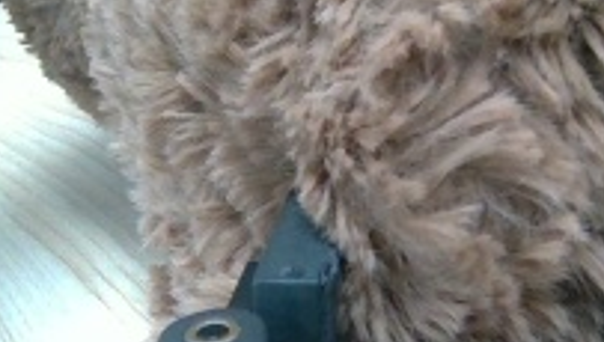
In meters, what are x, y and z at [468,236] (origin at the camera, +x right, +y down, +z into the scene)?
(0.019, 0.008, 0.073)

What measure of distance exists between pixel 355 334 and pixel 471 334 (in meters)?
0.014

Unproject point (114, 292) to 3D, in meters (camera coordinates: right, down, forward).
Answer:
(-0.059, 0.039, 0.218)

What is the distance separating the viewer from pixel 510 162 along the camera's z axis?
0.072m

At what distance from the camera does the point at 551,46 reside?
0.240 ft

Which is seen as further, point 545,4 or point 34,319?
point 34,319

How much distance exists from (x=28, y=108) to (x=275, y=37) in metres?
0.311

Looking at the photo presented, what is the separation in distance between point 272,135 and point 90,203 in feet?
0.633

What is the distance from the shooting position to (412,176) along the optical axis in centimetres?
7.5

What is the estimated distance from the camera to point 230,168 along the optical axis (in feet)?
0.311

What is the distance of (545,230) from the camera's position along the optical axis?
0.072m

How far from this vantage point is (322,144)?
7.9 cm

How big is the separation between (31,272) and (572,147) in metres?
0.216

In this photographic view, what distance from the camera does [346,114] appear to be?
0.255ft

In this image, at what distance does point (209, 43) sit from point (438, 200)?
0.038 metres

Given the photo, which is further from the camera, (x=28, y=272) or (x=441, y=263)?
(x=28, y=272)

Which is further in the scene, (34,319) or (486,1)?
(34,319)

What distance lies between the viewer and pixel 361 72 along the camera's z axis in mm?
77

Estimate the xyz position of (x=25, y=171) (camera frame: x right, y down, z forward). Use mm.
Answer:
(-120, 0, 307)

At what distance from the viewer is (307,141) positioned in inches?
3.17

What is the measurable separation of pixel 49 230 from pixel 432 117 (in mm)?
218
